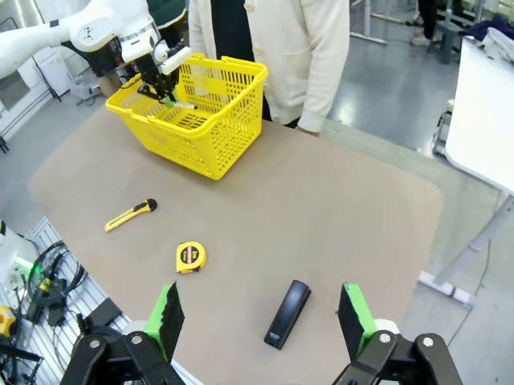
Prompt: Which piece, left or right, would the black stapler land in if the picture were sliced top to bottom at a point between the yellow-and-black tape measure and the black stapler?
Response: Right

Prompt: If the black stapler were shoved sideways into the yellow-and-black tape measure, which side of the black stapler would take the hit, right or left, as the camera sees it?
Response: Left

